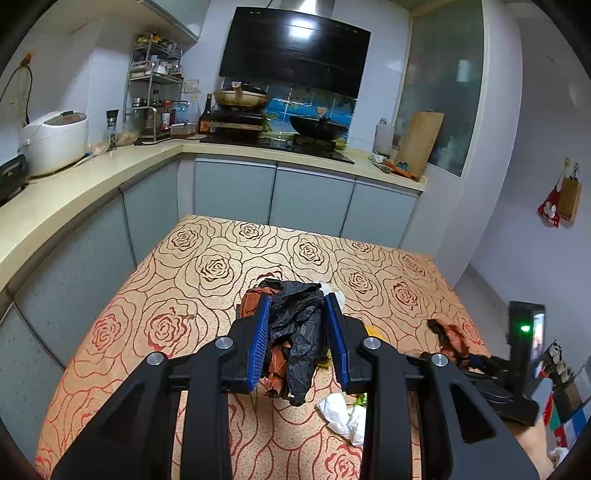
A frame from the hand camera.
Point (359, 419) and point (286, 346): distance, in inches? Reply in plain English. A straight line from point (359, 419) to point (286, 346) would be 6.0 in long.
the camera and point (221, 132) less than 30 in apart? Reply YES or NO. NO.
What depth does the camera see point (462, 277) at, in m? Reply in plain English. From the viewpoint of this photo, point (462, 277) is 1.824 m away.
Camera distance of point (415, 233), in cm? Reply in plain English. The range from the camera to point (415, 233) is 108.4 cm.
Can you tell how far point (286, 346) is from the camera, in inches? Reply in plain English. Point (286, 346) has a depth from the camera of 4.0 in.
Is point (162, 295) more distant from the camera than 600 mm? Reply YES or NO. NO.
